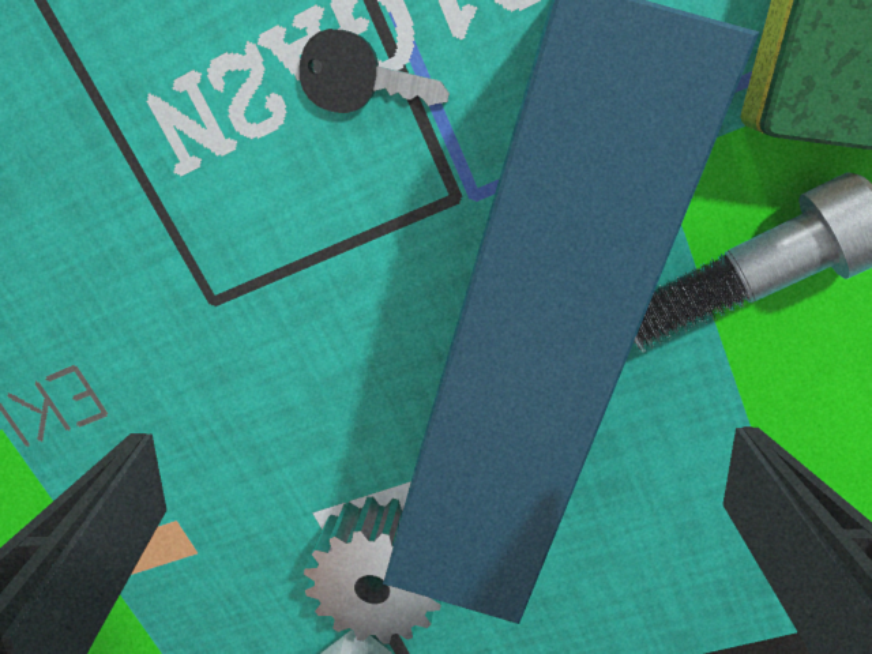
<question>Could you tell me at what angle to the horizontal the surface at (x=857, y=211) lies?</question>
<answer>32 degrees</answer>
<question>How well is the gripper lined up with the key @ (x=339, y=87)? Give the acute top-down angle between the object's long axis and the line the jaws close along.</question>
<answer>13 degrees</answer>
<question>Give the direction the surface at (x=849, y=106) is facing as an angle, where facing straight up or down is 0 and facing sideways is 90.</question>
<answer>0 degrees</answer>
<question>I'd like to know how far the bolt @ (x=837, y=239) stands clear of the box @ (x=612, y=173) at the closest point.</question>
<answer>5 mm</answer>
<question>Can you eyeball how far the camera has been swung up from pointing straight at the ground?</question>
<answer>23 degrees</answer>
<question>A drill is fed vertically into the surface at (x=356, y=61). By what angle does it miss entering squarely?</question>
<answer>0 degrees</answer>
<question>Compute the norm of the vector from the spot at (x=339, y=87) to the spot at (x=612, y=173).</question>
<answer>90 mm</answer>
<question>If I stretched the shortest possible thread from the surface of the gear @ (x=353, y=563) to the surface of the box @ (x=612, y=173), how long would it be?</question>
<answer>18 mm</answer>
